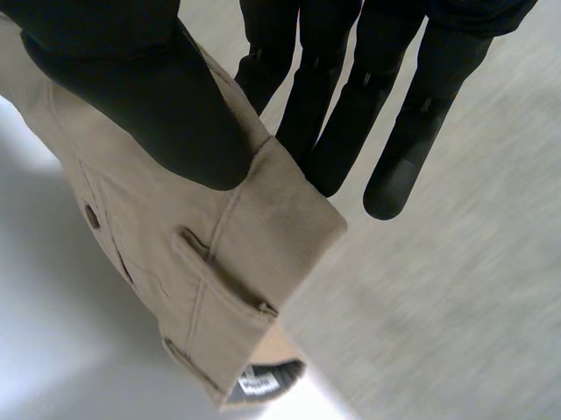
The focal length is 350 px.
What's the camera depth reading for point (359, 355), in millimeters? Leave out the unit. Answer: 572
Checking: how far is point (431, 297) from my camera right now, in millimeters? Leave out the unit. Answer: 546
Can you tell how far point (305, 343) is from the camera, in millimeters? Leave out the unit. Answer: 596
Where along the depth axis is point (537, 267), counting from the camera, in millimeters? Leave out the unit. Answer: 508
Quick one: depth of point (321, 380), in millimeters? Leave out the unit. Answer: 583
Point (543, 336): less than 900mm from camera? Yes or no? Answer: Yes.
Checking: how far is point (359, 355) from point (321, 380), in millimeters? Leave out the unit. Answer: 79
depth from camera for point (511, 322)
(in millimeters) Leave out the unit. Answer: 514
